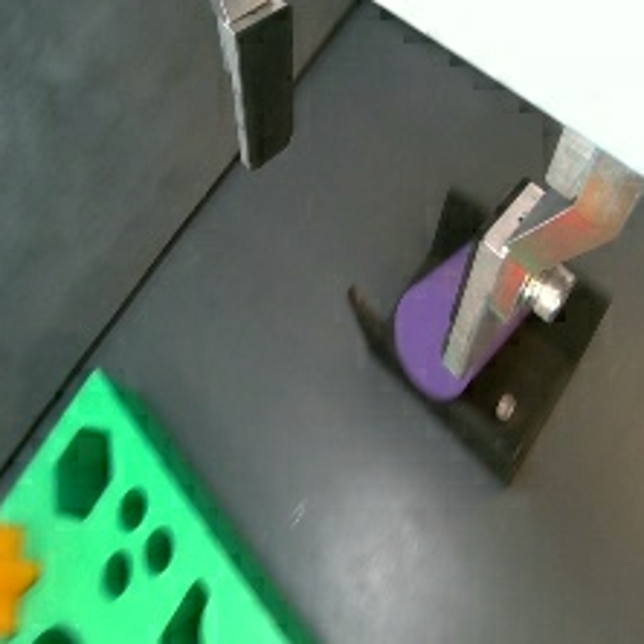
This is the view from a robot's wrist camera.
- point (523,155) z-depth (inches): 14
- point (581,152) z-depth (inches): 4
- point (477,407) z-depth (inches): 12
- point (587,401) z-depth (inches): 12
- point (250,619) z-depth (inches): 10
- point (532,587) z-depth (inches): 11
